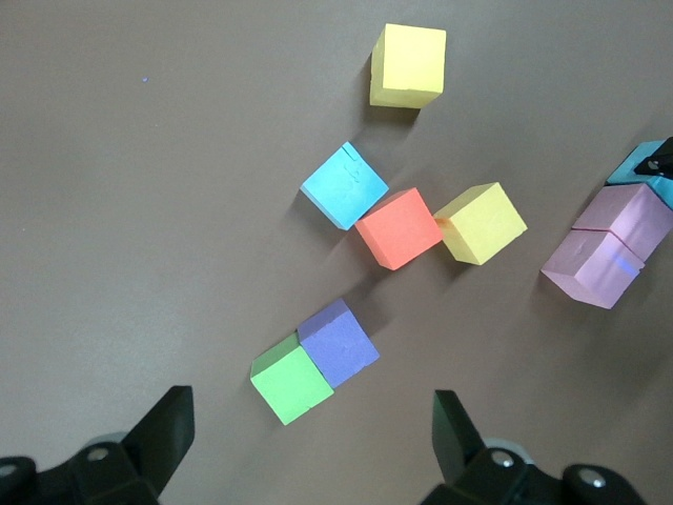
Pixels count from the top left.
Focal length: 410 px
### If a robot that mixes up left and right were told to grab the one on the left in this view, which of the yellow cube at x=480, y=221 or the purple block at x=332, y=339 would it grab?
The yellow cube

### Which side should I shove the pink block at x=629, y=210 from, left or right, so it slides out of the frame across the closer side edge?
Left

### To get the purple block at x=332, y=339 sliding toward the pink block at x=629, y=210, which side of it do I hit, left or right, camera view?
Left

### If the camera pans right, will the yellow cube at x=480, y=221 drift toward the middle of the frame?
Yes

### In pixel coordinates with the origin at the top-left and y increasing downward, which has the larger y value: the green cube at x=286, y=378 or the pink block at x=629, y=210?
The green cube

